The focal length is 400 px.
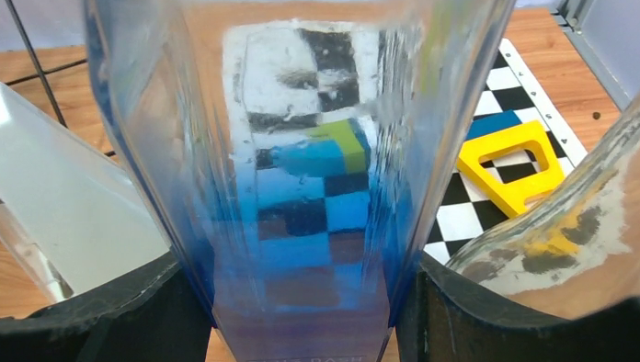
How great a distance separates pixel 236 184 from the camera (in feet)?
0.27

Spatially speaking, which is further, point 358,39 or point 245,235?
point 245,235

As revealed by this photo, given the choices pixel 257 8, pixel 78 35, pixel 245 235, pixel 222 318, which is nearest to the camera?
pixel 257 8

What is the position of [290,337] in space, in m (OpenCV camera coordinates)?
(-0.010, 0.050, 0.125)

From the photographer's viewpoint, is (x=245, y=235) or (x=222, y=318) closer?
(x=245, y=235)

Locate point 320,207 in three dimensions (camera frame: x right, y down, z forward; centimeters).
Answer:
(0.0, 0.6, 8.8)

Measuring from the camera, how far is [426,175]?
0.09m

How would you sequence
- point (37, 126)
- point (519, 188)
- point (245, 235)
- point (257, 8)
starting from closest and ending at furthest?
1. point (257, 8)
2. point (245, 235)
3. point (37, 126)
4. point (519, 188)

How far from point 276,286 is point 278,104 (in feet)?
0.18

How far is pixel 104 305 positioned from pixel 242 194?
35 mm

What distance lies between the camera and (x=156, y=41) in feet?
0.22

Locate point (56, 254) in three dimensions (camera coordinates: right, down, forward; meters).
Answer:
(-0.160, 0.044, 0.236)

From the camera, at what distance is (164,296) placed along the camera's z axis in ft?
0.30

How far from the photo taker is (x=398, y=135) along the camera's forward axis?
7.8cm

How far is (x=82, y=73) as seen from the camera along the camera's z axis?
53.9cm

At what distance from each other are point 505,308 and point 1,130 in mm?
225

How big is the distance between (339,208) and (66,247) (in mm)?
220

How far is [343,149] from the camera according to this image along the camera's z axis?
7.9cm

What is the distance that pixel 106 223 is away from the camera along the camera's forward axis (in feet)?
0.80

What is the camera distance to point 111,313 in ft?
0.23

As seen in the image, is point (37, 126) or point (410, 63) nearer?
point (410, 63)

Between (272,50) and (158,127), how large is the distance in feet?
0.09
